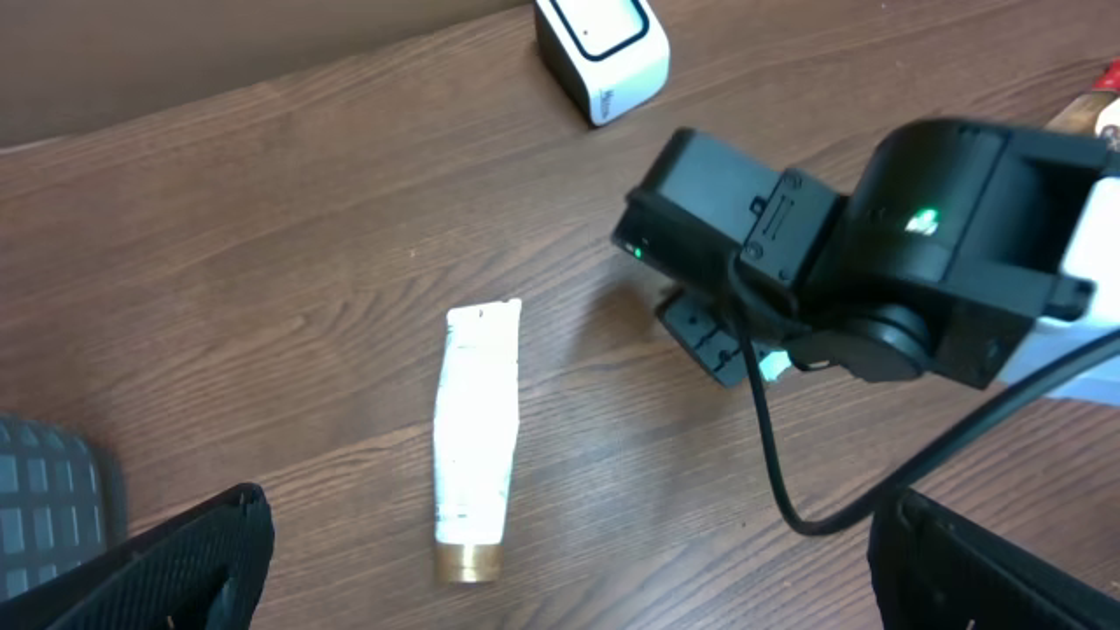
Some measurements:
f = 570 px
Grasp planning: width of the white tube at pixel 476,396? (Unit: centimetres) 6 centimetres
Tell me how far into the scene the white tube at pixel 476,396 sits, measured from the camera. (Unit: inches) 18 inches
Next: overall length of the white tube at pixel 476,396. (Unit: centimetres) 21 centimetres
